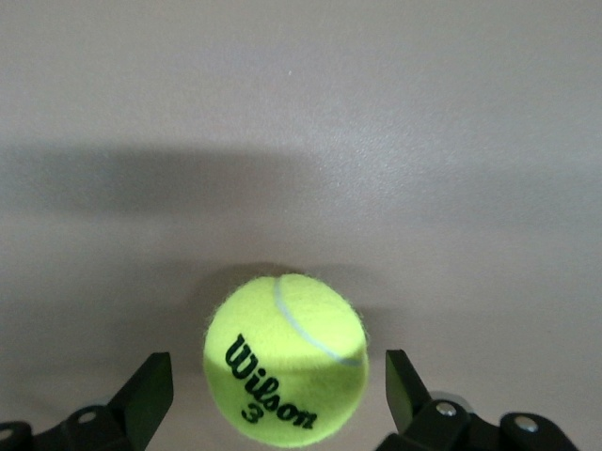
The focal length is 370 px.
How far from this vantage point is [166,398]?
0.144 meters

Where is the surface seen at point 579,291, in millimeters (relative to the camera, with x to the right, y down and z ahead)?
(152, 36, 198)

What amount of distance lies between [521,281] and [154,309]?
191mm

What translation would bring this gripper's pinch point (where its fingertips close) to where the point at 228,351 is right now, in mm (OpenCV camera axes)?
(-16, -14, -32)

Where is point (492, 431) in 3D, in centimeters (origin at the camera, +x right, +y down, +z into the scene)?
(5.3, 5.8, 10.1)

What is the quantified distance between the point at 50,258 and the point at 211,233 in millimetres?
76

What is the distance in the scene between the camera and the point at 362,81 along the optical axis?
0.171 meters

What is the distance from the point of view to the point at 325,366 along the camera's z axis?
0.426ft

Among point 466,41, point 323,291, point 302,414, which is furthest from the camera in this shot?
point 466,41

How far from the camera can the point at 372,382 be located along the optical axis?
0.640 ft

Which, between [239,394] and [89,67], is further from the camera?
[89,67]

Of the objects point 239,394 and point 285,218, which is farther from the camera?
point 285,218

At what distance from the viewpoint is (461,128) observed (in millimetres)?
178

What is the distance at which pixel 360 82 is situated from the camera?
0.560 ft

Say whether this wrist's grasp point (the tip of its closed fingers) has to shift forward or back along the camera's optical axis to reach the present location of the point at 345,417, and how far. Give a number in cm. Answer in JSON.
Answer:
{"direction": "back", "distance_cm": 2.7}

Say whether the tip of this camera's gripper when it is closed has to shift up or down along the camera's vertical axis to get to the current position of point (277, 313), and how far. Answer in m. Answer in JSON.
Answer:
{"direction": "up", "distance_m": 0.028}

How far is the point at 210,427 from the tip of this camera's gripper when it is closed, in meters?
0.065

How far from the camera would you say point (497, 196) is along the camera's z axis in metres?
0.185

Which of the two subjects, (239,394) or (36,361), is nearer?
(239,394)

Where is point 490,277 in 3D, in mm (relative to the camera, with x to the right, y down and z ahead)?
(99, 27, 192)

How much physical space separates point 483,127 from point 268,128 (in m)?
0.106

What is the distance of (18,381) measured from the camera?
0.177 meters

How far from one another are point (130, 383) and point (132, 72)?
129 mm

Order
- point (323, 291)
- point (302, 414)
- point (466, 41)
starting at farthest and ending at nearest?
point (466, 41)
point (323, 291)
point (302, 414)

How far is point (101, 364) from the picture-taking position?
0.180 m

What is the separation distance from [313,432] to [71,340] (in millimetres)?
127

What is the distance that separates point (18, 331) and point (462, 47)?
253mm
